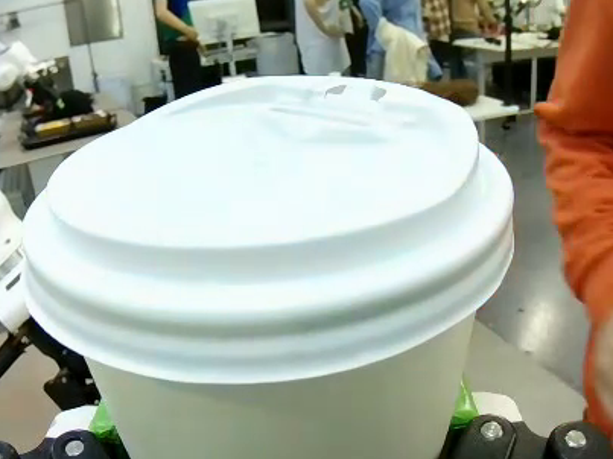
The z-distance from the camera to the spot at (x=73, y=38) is 5.33m.
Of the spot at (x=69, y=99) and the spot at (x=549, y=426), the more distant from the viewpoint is the spot at (x=69, y=99).
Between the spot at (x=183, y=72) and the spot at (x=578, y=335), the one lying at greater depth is the spot at (x=183, y=72).
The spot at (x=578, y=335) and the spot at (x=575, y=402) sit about 0.42m from each other.
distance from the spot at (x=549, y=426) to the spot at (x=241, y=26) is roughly 4.09m
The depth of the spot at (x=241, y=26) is 4.65m.
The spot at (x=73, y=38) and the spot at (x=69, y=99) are 3.83m apart.
